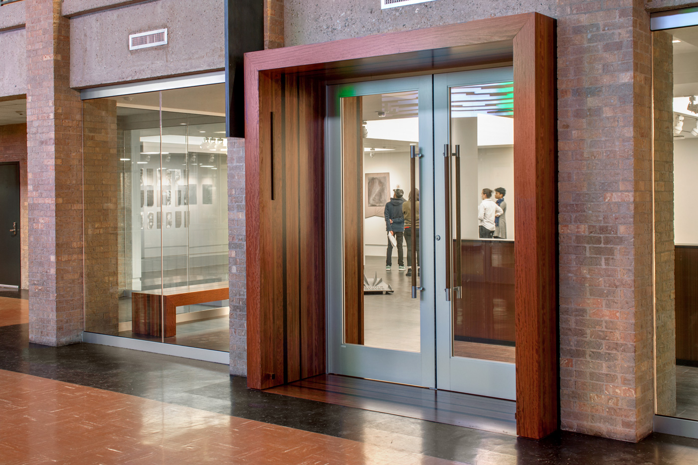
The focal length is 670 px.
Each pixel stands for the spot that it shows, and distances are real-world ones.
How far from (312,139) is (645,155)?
112 inches

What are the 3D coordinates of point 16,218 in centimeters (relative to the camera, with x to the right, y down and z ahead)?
(-658, -29, 1324)

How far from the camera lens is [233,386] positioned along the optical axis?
582 cm

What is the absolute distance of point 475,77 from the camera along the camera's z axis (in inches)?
207

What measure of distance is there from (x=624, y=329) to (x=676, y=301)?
0.47 meters

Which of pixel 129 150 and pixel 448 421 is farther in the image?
pixel 129 150

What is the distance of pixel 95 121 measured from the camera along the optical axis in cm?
782

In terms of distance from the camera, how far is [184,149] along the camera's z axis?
698cm

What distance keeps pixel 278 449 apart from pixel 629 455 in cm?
215

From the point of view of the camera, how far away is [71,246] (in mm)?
7797

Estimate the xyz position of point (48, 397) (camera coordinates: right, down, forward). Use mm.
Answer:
(-2465, 1354, 5500)

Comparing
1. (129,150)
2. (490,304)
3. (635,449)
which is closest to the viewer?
(635,449)

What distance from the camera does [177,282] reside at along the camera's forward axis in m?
7.15

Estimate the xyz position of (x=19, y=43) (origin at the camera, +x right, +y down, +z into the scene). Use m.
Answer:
(-4.01, -2.30, 8.15)

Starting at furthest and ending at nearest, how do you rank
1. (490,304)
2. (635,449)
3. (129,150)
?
(129,150), (490,304), (635,449)

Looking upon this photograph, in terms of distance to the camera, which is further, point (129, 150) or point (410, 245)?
point (129, 150)

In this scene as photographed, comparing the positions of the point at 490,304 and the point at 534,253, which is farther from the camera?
the point at 490,304

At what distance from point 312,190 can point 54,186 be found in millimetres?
3407

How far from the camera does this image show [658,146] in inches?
173

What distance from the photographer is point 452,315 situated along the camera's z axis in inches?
213

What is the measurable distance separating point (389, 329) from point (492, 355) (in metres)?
0.94

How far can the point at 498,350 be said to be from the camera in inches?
207

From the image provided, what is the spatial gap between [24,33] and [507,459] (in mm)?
7369
